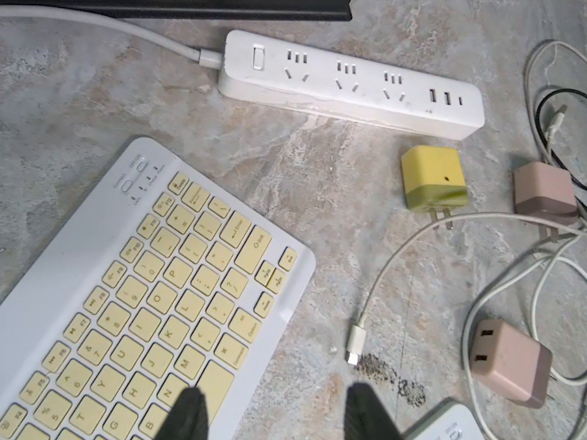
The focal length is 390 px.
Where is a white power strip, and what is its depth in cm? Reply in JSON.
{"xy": [278, 73], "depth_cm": 29.4}
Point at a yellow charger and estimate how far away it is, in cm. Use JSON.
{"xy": [434, 182], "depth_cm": 29.9}
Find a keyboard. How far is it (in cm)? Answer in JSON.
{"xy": [150, 306], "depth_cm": 24.9}
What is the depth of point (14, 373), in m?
0.219
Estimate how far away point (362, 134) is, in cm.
33.0
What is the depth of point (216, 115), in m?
0.298
